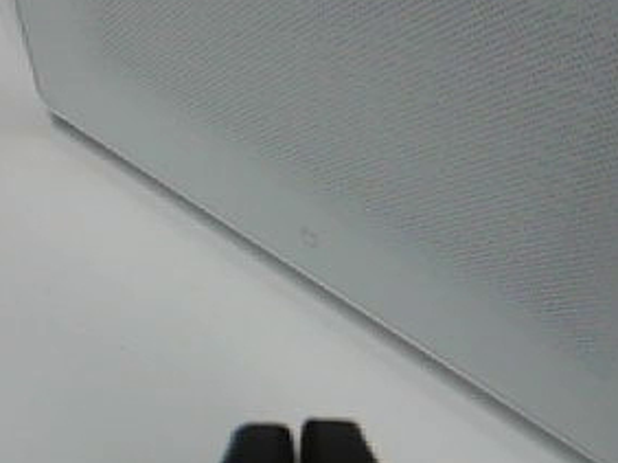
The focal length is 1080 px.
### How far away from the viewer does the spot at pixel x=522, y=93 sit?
It's roughly 11.7 inches from the lens.

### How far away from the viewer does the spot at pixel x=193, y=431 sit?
It's roughly 16.4 inches from the lens.

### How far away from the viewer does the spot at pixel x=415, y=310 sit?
It's roughly 16.2 inches from the lens.

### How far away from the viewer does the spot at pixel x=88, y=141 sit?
It's roughly 20.8 inches from the lens.

